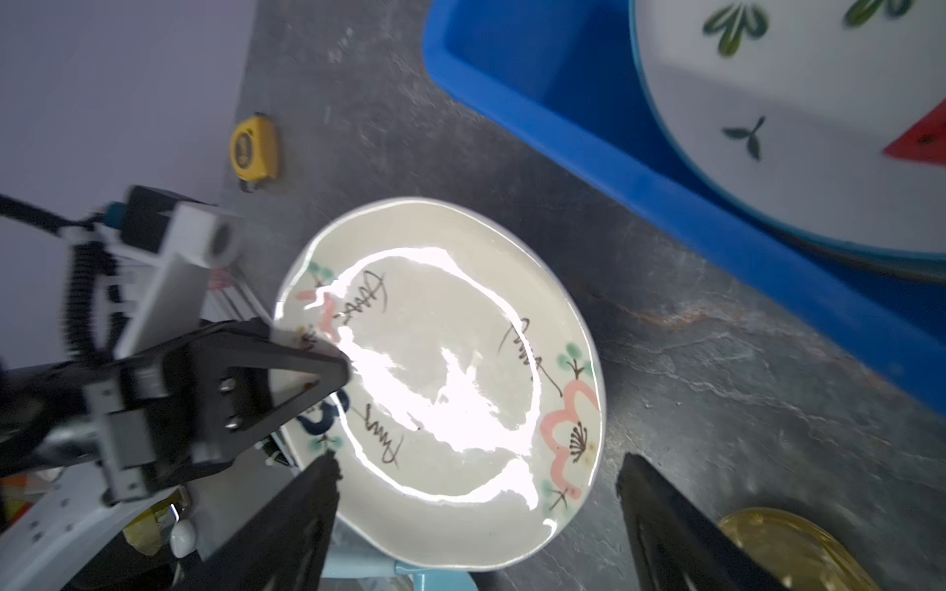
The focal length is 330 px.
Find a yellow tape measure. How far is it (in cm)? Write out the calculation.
Pixel: (253, 148)
Endpoints: (229, 149), (280, 149)
Size in the image = 280 - 229 = 51 px
Physical size ≈ 5.7 cm
Depth = focal length · physical size / size in the image = 330 · 5.7 / 51 = 36.9 cm
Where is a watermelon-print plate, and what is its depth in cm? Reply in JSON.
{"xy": [793, 128], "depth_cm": 13.1}
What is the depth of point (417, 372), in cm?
20.0
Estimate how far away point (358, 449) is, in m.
0.213
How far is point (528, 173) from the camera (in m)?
0.222
